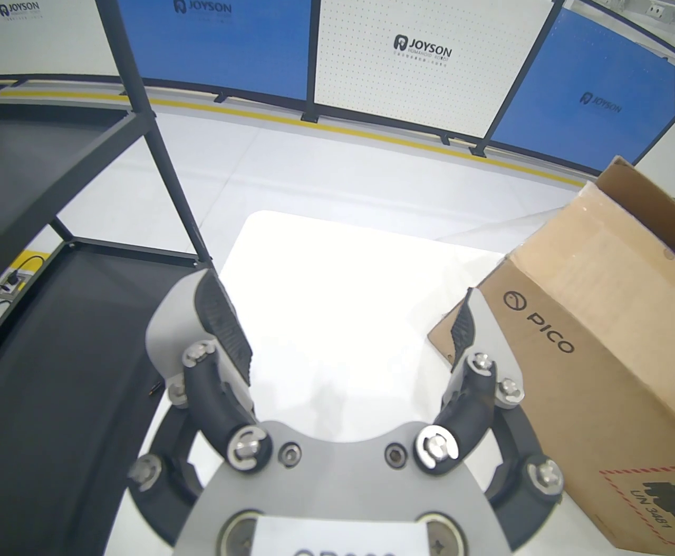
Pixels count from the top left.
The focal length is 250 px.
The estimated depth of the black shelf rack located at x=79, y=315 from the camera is 0.50 meters.
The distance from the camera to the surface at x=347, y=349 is 0.31 meters.
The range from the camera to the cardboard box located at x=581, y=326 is 0.17 meters.
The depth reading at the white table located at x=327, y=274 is 0.36 meters.
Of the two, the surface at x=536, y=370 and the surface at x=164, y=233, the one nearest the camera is the surface at x=536, y=370.
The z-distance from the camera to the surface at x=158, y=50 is 1.68 meters.
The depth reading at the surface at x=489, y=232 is 1.53 meters.
